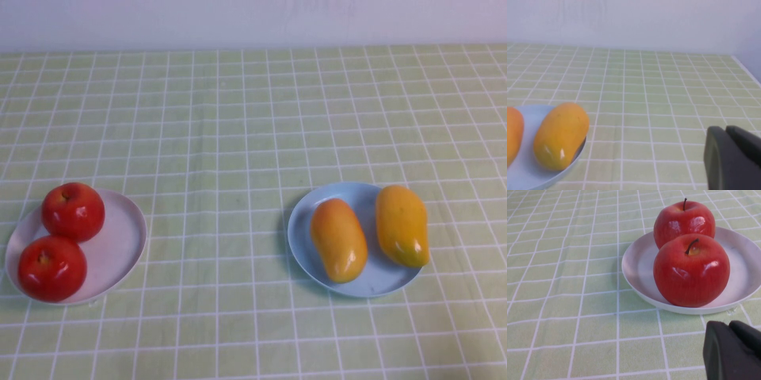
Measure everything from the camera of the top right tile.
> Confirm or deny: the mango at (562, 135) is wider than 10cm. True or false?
false
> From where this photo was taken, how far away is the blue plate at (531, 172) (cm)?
32.9cm
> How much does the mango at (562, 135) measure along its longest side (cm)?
10.5cm
